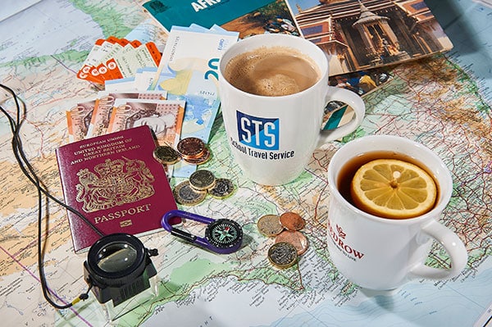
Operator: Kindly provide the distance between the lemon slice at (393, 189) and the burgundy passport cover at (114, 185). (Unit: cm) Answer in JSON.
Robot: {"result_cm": 26}
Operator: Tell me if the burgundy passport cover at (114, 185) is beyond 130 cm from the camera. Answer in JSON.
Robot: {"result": false}
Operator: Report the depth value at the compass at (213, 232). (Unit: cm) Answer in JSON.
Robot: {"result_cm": 74}
